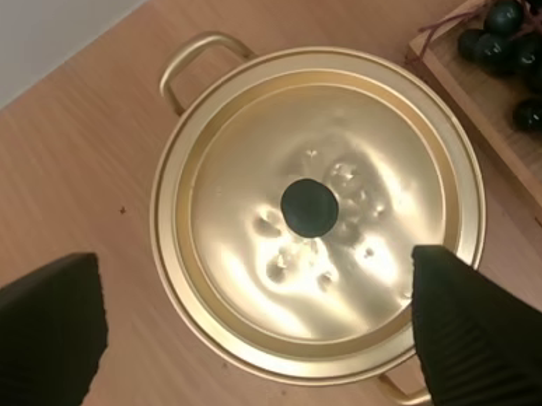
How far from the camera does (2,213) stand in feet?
1.288

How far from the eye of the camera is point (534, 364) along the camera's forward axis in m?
0.065

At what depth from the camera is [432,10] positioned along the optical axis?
347 mm

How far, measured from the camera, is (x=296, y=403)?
13.52 inches

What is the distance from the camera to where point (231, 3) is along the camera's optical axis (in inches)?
14.78

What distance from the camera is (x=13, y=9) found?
0.328m

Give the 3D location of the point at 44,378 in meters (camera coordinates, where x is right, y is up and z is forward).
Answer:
(-0.039, -0.030, 0.101)

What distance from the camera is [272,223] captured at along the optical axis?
0.278 meters

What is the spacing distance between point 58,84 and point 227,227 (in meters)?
0.195

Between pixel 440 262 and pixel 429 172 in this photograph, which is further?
pixel 429 172

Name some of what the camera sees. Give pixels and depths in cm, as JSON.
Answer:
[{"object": "black knob", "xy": [308, 207], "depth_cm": 25.1}]

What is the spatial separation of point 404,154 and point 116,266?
20.7cm

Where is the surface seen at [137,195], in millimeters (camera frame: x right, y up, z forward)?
(-88, 6, 375)

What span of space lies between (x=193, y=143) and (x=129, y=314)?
0.457ft

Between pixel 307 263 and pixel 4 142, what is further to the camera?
pixel 4 142

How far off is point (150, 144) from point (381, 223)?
0.180m

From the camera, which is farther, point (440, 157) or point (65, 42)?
point (65, 42)

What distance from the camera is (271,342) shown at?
11.11 inches
